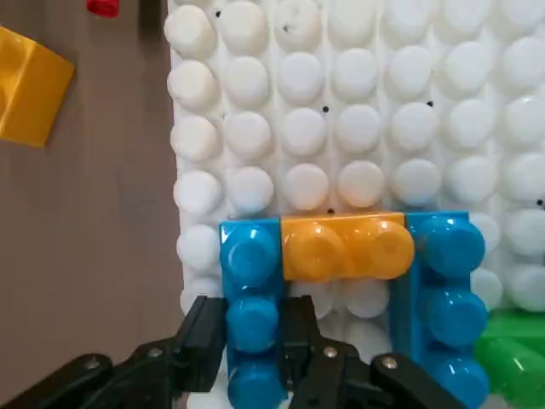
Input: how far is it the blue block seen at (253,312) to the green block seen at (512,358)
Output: 4.9 in
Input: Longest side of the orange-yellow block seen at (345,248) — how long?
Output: 2.4 in
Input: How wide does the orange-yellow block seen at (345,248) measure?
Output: 1.2 in
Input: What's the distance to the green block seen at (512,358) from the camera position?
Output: 6.0 in
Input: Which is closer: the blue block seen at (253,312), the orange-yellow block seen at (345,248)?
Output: the blue block
